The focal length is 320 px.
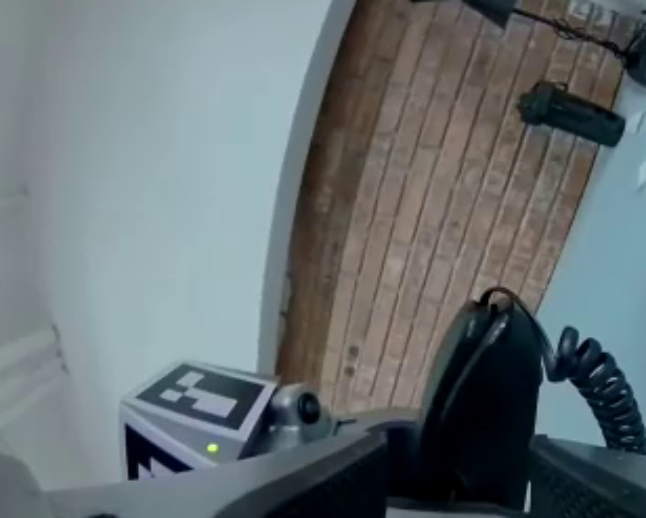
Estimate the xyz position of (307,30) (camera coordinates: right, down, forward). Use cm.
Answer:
(-6.7, -48.5, 64.3)

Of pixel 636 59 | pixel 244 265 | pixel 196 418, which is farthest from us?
pixel 244 265

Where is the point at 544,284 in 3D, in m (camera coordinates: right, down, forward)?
(0.495, 0.055, 0.604)

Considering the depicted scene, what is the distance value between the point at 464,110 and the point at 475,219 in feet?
0.825

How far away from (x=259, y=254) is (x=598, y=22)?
95.6cm

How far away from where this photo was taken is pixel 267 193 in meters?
0.749

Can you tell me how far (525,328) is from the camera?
0.101 meters

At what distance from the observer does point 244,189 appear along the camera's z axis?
776 mm

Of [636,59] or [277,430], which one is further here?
[636,59]

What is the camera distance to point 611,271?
320mm

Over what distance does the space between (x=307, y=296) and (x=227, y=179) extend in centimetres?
36.2

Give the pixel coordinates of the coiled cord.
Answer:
(607, 391)

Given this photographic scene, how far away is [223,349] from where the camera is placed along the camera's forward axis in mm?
918

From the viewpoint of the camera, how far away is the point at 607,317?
0.984ft

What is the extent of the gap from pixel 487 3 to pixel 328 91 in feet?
1.444

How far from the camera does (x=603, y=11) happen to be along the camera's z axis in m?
0.429

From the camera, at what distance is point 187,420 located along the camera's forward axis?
0.134 metres

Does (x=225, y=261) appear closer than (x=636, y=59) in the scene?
No
